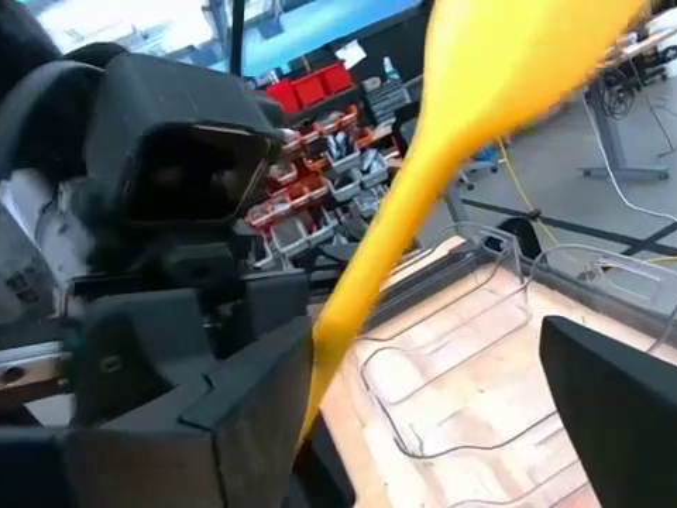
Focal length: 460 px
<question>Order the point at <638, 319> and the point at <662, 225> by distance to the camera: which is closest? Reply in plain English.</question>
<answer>Looks like the point at <638, 319>.</answer>
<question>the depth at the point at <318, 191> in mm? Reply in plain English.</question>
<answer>The point at <318, 191> sits about 2298 mm away.</answer>
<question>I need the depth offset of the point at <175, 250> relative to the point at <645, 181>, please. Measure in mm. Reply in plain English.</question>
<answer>Close to -2471 mm.</answer>
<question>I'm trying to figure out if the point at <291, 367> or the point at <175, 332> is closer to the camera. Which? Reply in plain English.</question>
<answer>The nearer one is the point at <291, 367>.</answer>
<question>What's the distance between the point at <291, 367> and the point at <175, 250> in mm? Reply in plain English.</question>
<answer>~87 mm</answer>
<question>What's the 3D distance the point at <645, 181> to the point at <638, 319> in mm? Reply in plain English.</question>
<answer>The distance is about 2757 mm.</answer>
